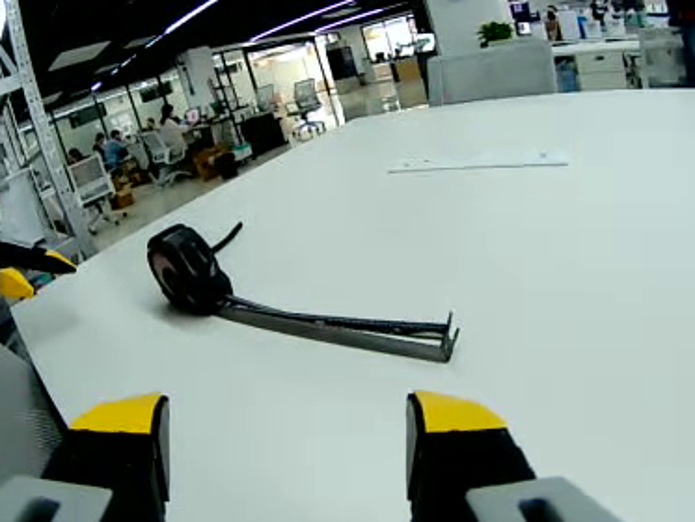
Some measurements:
Query: what is distance of the spot at (323, 388) to the camera
Use m. Leave out the unit.
Result: 0.25
Query: The spot at (323, 388) and the spot at (66, 49): distance, in m? Leave out the unit.
Result: 5.53
Query: Distance of the spot at (321, 491) from the lens, in m? Leave out the unit.
Result: 0.18
Query: How far is the spot at (369, 58) away from the spot at (464, 17), in m? Leave out the unit.
Result: 1.52
